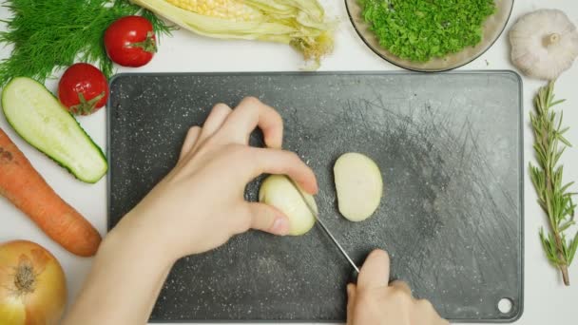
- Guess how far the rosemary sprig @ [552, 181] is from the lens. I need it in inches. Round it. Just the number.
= 29
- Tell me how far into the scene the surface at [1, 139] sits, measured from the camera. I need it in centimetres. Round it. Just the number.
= 72
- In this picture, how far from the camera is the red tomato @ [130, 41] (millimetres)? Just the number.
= 710
